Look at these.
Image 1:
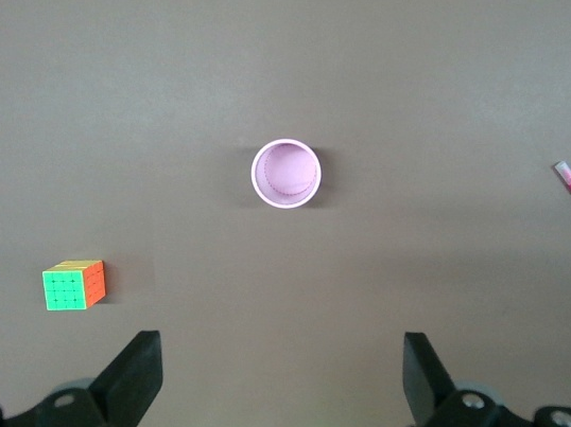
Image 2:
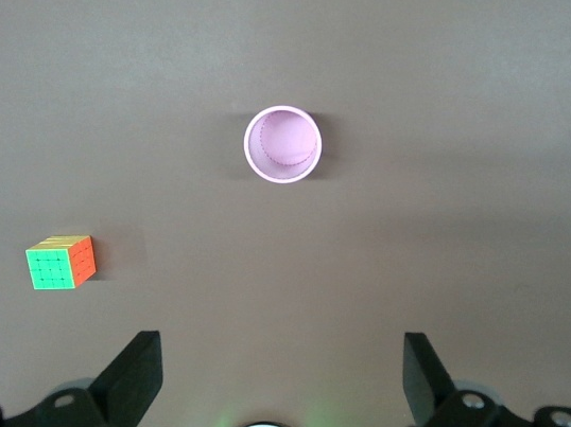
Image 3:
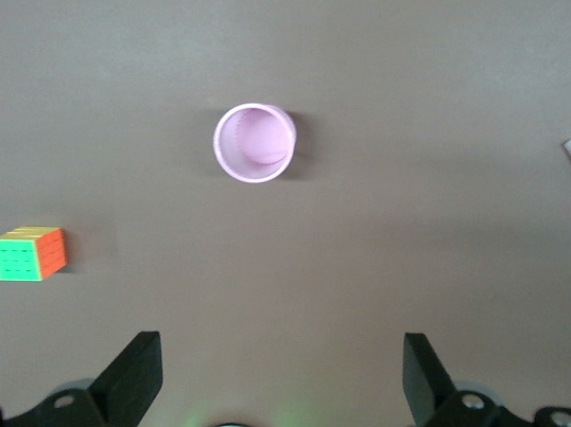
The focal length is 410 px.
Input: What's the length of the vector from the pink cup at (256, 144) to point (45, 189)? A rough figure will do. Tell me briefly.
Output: Looks like 31 centimetres.
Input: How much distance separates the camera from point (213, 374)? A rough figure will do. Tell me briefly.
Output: I'd estimate 67 centimetres.
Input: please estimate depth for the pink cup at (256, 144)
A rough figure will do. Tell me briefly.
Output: The depth is 55 centimetres.
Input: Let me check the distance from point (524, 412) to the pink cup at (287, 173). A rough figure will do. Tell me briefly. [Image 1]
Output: ~56 centimetres
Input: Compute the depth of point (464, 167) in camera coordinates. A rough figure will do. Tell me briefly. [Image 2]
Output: 56 centimetres.
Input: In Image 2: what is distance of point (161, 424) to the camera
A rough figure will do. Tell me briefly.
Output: Roughly 72 centimetres.
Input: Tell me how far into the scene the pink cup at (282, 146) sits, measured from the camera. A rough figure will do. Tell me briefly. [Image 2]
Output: The depth is 56 centimetres.
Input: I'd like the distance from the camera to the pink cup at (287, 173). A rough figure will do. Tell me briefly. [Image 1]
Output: Somewhere near 62 centimetres.
